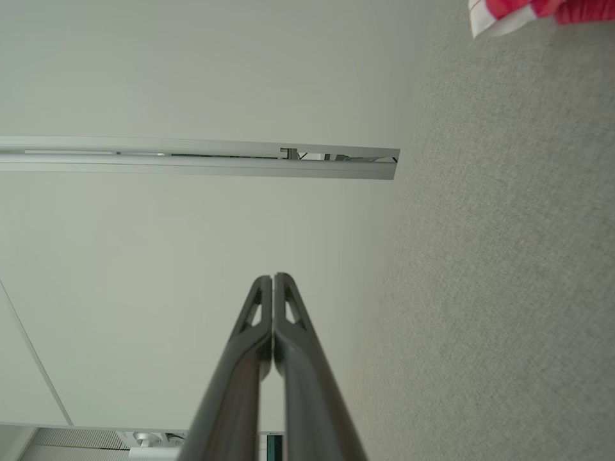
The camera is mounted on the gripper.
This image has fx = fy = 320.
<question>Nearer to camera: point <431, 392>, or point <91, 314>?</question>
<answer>point <431, 392></answer>
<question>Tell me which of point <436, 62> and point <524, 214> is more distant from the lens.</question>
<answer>point <436, 62></answer>
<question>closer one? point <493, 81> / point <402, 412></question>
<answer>point <493, 81></answer>
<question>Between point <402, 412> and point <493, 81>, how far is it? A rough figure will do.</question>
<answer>around 273 mm</answer>
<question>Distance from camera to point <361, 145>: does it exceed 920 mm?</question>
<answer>nope</answer>
